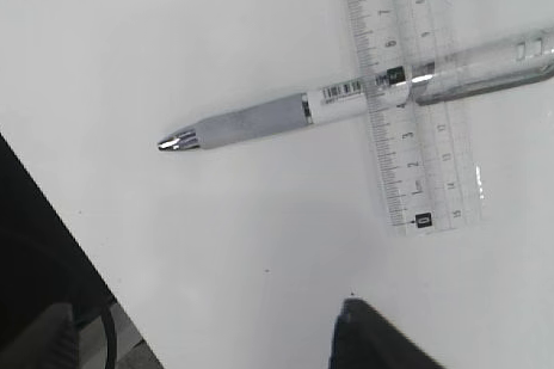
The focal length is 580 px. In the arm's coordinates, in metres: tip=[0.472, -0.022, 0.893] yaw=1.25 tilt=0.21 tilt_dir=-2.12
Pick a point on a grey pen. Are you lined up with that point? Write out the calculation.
Grey pen: pixel (348, 100)
Spot straight below the gripper: (252, 162)
Gap right in the image ≈ 0.031 m
Gap up in the image ≈ 0.026 m
Image right, in the arm's axes = (cos(yaw), sin(yaw)) = (cos(1.25), sin(1.25)) = (0.315, 0.949)
Image up, in the arm's axes = (-sin(yaw), cos(yaw)) = (-0.949, 0.315)
Move = gap right · image right + gap up · image up = 0.031 · (0.315, 0.949) + 0.026 · (-0.949, 0.315) = (-0.015, 0.038) m
New position = tip + move = (0.472, -0.022) + (-0.015, 0.038) = (0.457, 0.016) m
Length of the move = √((-0.015)² + 0.038²) = 0.041 m
Lined up (within 0.02 m)? 0.041 ≥ 0.02, so no
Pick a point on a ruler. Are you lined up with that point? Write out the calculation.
Ruler: pixel (404, 88)
Spot straight below the gripper: (252, 162)
Gap right in the image ≈ 0.049 m
Gap up in the image ≈ 0.031 m
Image right, in the arm's axes = (cos(yaw), sin(yaw)) = (cos(1.25), sin(1.25)) = (0.315, 0.949)
Image up, in the arm's axes = (-sin(yaw), cos(yaw)) = (-0.949, 0.315)
Move = gap right · image right + gap up · image up = 0.049 · (0.315, 0.949) + 0.031 · (-0.949, 0.315) = (-0.014, 0.056) m
New position = tip + move = (0.472, -0.022) + (-0.014, 0.056) = (0.458, 0.034) m
Length of the move = √((-0.014)² + 0.056²) = 0.058 m
Lined up (within 0.02 m)? 0.058 ≥ 0.02, so no
